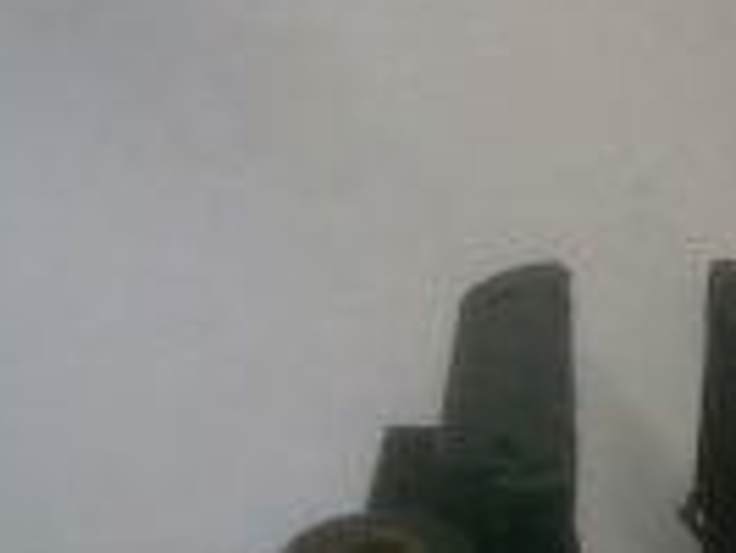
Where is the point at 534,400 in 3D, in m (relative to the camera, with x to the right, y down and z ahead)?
(0.012, 0.009, 0.082)

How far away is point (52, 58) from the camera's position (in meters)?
0.180

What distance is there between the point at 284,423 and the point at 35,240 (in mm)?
47

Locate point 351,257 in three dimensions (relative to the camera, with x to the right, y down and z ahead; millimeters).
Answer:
(-2, -2, 150)

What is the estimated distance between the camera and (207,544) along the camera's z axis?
0.138 metres

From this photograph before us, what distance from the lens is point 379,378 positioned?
0.141 meters

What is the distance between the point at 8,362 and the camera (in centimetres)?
15.8

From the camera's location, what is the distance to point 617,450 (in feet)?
0.423

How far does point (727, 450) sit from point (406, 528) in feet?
0.105

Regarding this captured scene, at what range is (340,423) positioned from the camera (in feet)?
0.459

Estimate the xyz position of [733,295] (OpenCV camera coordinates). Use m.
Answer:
(0.029, 0.002, 0.093)

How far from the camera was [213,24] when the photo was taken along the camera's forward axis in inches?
6.85

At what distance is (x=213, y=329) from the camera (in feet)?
0.495

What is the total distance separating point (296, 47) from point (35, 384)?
0.056m

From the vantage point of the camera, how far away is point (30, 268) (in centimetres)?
16.3
